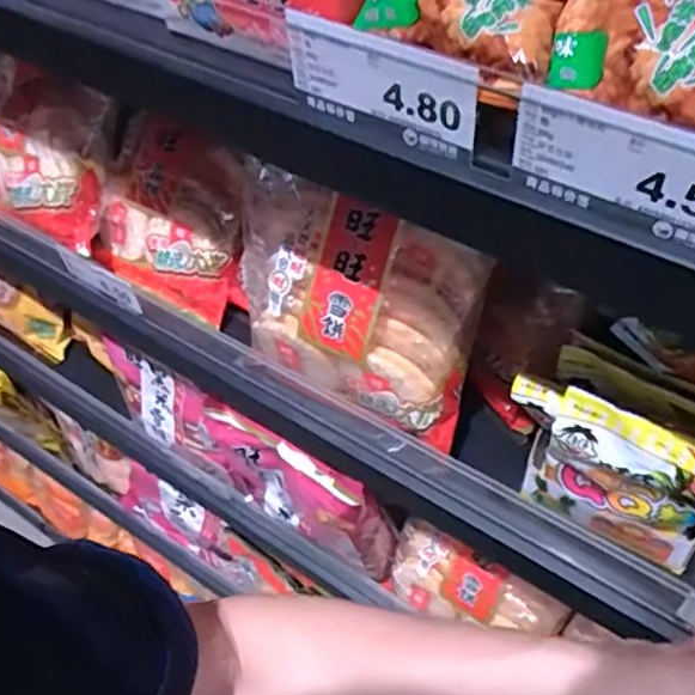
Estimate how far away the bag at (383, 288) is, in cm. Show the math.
Edge pixels: (251, 158), (446, 453)
Actual span ≈ 22.9 cm
Span in the image = √((446 − 251)² + (453 − 158)²) = 354 px
Focal length ≈ 710 px
Depth = focal length × actual span / span in the image = 710 × 22.9 / 354 = 45.9 cm
